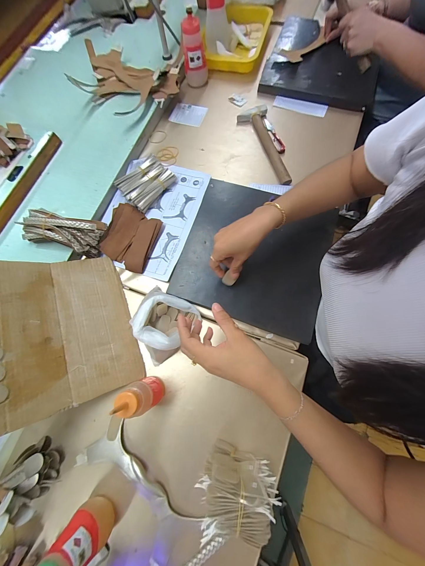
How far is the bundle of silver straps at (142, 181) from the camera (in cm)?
52.8
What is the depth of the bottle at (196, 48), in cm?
57.3
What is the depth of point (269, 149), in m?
0.529
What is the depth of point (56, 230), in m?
0.442
